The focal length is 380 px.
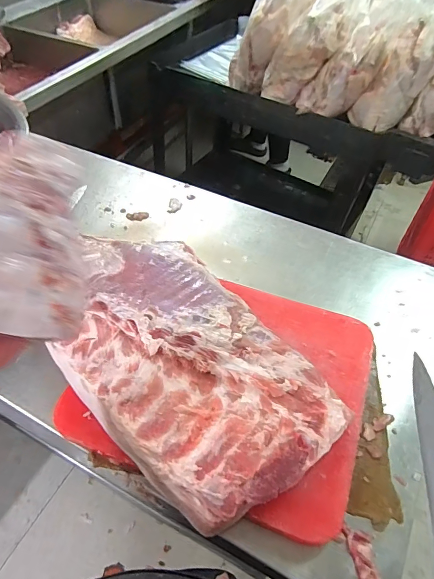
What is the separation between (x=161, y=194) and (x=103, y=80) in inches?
33.00

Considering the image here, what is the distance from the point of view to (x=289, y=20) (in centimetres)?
129.5

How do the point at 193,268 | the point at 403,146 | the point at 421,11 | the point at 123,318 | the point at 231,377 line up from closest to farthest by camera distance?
the point at 231,377
the point at 123,318
the point at 193,268
the point at 421,11
the point at 403,146

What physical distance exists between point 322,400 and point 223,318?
0.575 ft

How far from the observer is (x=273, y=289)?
0.699 metres

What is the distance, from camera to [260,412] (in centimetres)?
46.5

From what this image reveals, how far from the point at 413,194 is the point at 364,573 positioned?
2.482m

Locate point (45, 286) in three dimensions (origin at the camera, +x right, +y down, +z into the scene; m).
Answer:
(-0.175, -0.003, 0.378)

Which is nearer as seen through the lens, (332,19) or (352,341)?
(352,341)

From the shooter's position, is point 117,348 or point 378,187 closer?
point 117,348

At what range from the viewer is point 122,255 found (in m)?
0.671

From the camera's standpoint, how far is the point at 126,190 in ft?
2.888

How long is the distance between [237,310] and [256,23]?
1.132 meters

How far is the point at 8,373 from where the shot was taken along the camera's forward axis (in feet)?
1.811

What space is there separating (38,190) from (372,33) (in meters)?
1.172

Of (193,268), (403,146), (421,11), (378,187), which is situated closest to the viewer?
(193,268)

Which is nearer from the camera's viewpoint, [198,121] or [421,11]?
[421,11]

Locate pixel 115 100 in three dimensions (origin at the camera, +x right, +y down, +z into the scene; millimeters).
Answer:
(-408, -746, 1556)

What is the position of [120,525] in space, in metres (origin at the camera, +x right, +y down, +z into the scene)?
(-0.330, 0.809, 1.213)

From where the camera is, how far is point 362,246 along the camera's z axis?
777 mm

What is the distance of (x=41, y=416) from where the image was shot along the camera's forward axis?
525 millimetres

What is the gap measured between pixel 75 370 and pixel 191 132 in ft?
6.380

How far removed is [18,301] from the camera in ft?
1.172
